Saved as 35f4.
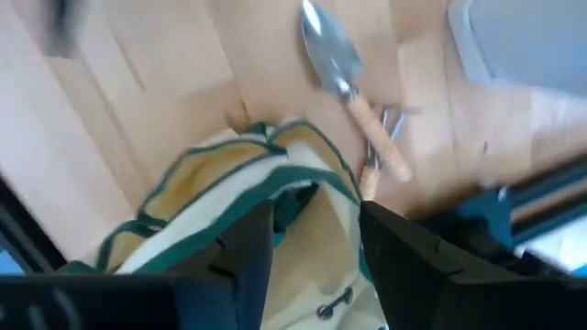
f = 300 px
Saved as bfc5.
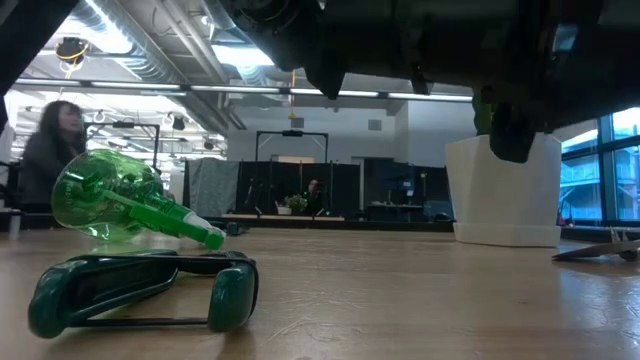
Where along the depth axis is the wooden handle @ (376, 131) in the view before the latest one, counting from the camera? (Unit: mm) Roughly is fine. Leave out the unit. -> 259
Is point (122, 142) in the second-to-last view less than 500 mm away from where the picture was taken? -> yes
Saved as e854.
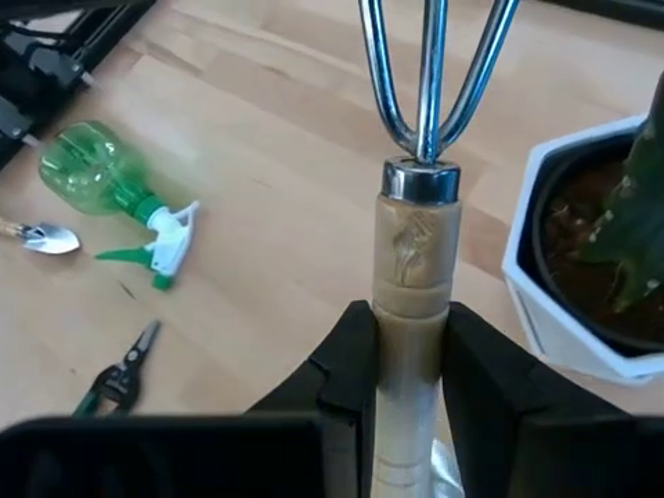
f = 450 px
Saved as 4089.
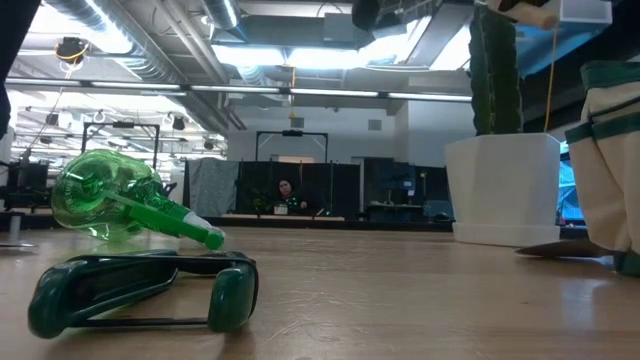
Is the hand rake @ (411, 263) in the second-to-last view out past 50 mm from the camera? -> yes
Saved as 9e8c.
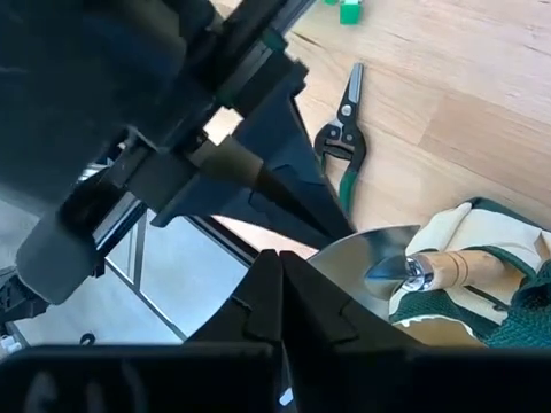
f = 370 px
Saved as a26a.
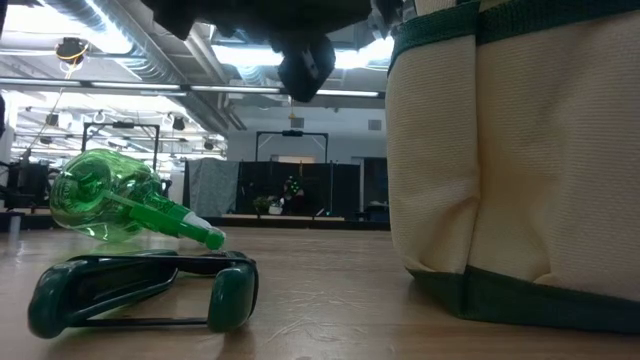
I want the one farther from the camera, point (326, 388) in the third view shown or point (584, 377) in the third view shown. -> point (584, 377) in the third view shown
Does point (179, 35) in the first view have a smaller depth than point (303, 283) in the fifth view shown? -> no
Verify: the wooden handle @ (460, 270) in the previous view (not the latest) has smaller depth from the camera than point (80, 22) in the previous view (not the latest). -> no
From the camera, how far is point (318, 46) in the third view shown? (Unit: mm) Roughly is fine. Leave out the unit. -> 516
